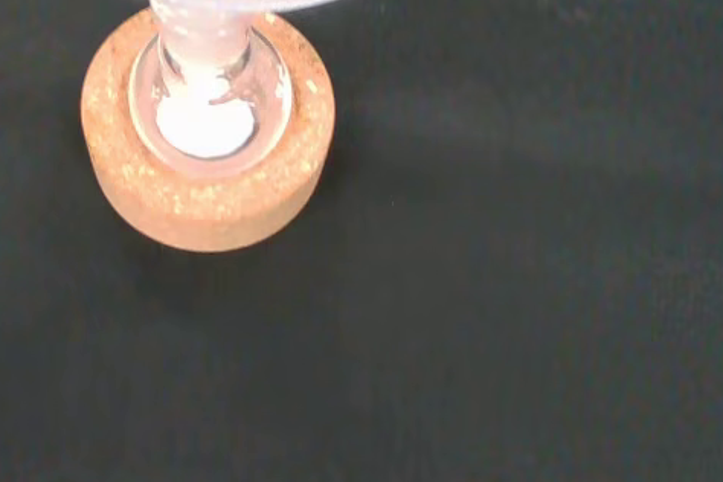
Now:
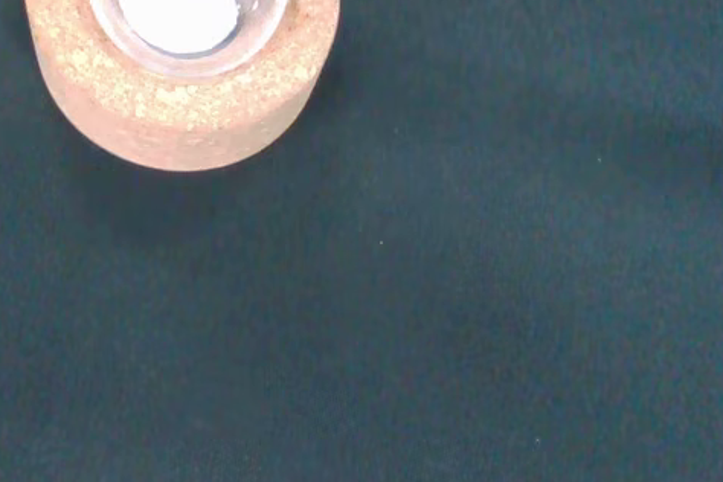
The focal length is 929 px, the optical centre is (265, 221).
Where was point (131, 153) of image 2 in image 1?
[174, 240]
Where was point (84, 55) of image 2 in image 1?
[131, 167]
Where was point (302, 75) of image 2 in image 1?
[307, 169]
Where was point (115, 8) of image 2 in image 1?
[153, 127]
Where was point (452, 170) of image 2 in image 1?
[442, 234]
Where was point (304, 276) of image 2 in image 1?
[322, 333]
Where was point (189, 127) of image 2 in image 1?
[218, 218]
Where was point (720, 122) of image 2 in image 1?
[673, 178]
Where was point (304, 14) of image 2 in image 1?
[305, 119]
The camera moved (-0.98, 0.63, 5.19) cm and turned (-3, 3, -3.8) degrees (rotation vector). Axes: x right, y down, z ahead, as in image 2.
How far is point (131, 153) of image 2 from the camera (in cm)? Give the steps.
Same point in image 1: (174, 240)
Lens distortion: small
Corrected for the turn = (174, 240) rotated by (3, -3, 3.8) degrees = (125, 184)
Disparity in y = 184 − 153 = 31 px
Pixels from centre = 184 − 221 = -37 px
Depth = (focal length × move down − pixels from centre × move ahead) / disparity = (929 × 0.63 − (-37) × 5.19) / 31 = (585.27 − (-192.03)) / 31 = 777.3 / 31 = 25.1 cm
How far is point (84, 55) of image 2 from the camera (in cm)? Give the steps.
Same point in image 1: (131, 167)
Lens distortion: small
Corrected for the turn = (131, 167) rotated by (3, -3, 3.8) degrees = (86, 107)
Disparity in y = 107 − 55 = 52 px
Pixels from centre = 107 − 221 = -114 px
Depth = (focal length × move down − pixels from centre × move ahead) / disparity = (929 × 0.63 − (-114) × 5.19) / 52 = (585.27 − (-591.66)) / 52 = 1176.93 / 52 = 22.6 cm
